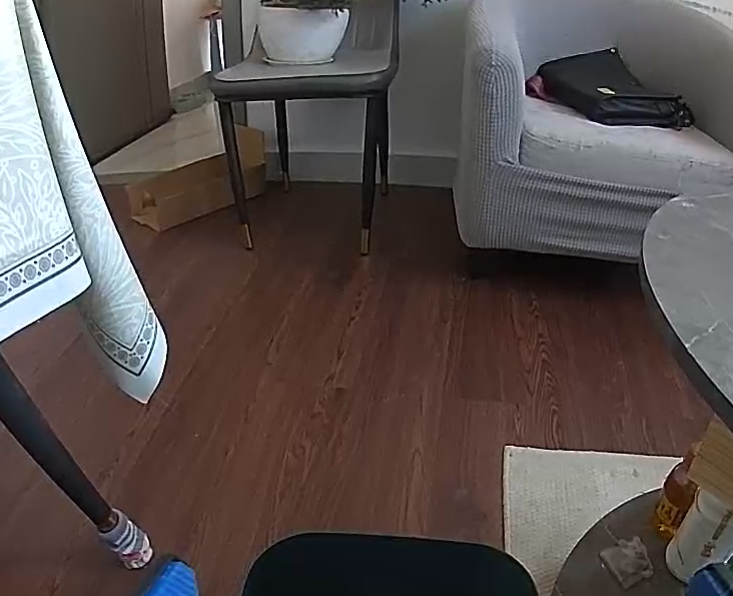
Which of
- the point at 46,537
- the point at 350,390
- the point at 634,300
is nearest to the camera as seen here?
the point at 46,537

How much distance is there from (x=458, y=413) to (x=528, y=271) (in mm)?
535

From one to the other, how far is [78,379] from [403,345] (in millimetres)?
640

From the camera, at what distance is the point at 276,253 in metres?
1.506

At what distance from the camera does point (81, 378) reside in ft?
3.631

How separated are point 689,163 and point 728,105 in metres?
0.230

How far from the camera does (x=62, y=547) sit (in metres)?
0.765

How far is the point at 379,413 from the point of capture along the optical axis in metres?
0.997

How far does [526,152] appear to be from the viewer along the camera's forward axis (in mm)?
1137

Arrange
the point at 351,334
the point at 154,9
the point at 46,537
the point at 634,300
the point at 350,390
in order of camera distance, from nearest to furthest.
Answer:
the point at 46,537, the point at 350,390, the point at 351,334, the point at 634,300, the point at 154,9

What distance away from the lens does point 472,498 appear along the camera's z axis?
2.728 feet

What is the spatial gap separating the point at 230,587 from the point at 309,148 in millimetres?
1425

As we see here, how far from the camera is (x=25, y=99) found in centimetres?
40.8

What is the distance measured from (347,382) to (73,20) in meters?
1.931

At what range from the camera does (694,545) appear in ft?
1.690

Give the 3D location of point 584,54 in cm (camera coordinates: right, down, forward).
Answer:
(54.3, -65.4, 145.3)

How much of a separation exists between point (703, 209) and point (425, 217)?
1267mm

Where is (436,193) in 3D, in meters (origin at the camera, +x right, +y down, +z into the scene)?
(0.202, -0.313, 1.814)

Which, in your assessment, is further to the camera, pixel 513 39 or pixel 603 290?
pixel 603 290

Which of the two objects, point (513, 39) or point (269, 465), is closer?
point (269, 465)

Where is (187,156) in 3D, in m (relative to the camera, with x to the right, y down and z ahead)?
(-0.684, -0.549, 2.248)

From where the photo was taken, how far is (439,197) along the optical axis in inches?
70.71

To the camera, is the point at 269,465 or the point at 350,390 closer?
the point at 269,465
